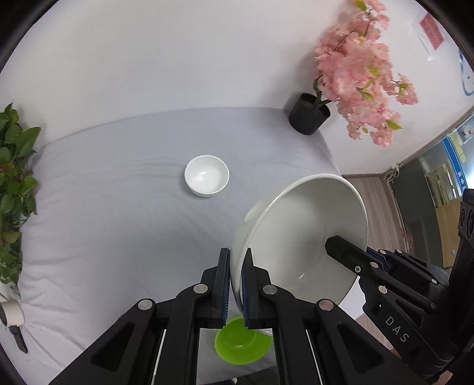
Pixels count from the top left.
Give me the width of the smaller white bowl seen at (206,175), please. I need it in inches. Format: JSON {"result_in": 4.1}
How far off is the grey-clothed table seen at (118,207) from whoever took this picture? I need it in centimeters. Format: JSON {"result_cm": 33.9}
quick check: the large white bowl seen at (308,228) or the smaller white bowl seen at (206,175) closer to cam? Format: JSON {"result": "large white bowl"}
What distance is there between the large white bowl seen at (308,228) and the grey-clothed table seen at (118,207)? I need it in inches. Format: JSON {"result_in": 14.7}
